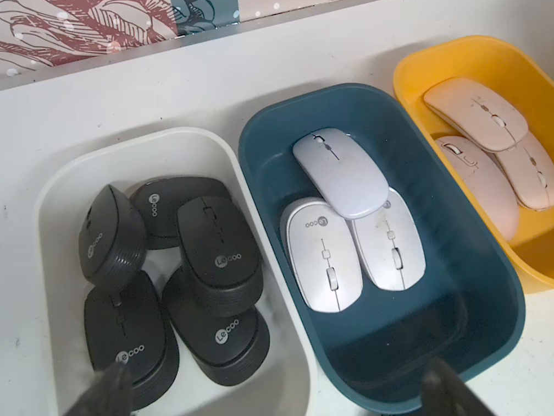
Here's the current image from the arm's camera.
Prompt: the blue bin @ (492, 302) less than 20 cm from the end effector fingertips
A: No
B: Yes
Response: A

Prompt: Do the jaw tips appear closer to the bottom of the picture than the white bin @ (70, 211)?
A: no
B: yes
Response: B

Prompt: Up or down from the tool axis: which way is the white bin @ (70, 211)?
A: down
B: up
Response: A

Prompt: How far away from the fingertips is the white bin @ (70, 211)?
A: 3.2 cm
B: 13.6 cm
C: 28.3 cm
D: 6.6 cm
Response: C

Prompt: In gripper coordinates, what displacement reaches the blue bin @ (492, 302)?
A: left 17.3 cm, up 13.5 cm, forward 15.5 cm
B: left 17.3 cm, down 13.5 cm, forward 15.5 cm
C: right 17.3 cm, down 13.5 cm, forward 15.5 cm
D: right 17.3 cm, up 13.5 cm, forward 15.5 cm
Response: C

